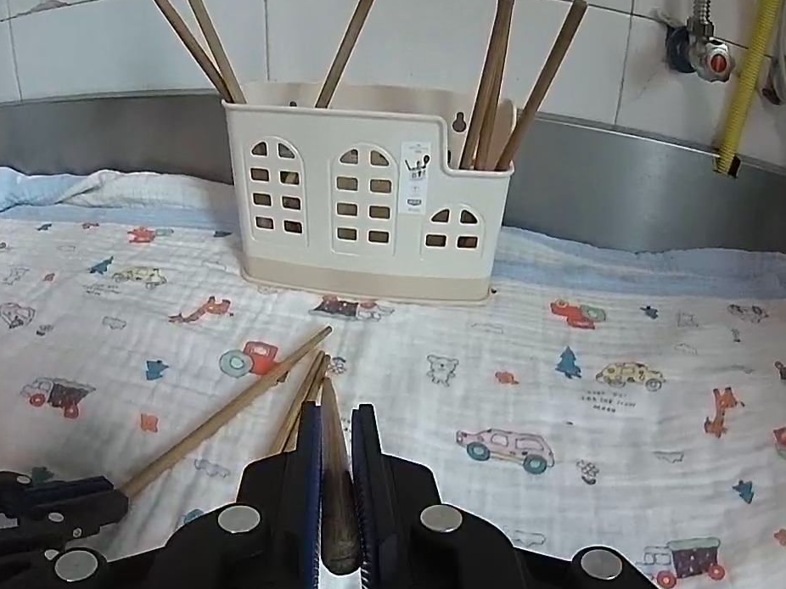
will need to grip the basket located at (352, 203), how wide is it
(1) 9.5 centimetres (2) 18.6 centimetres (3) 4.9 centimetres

2

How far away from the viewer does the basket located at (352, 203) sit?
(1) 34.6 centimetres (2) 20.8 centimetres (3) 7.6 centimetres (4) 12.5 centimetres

1

